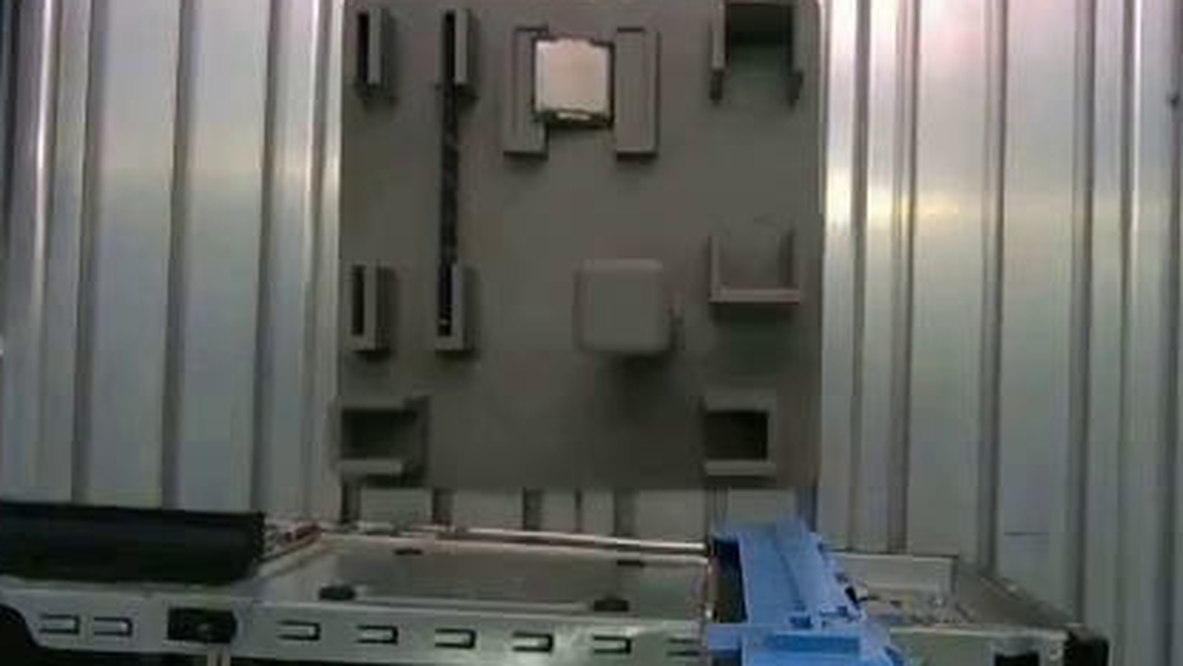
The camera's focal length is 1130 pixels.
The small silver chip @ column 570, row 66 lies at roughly 48.2 cm from the camera.
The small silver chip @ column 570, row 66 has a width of 3.1 cm.
